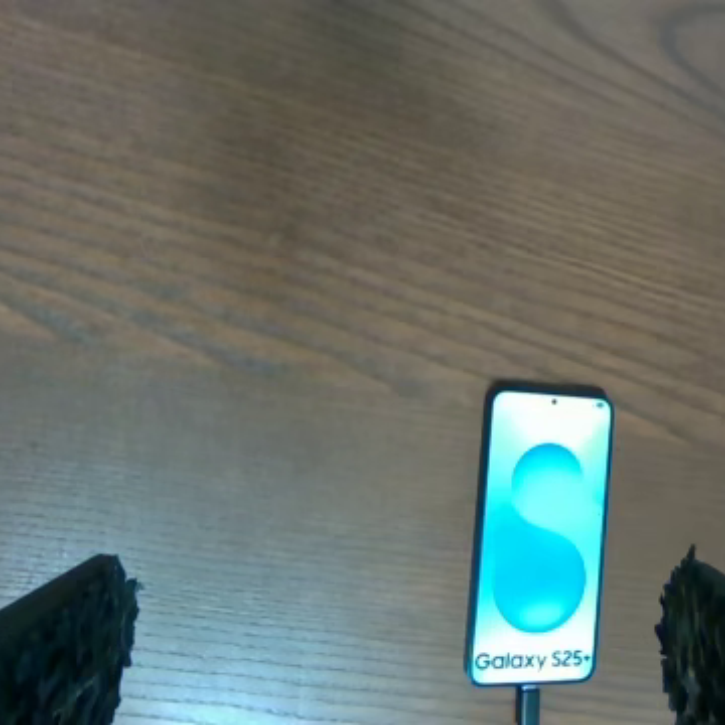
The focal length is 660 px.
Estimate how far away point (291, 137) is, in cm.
32.6
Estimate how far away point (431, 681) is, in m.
0.339
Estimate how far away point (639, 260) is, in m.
0.384
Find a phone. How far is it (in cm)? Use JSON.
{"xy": [548, 421], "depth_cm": 35.4}
